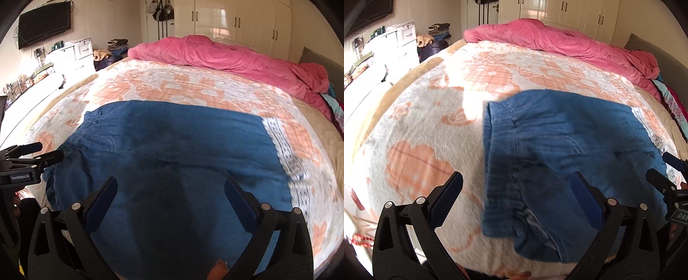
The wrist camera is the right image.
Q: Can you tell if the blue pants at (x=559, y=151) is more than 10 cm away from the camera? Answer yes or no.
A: Yes
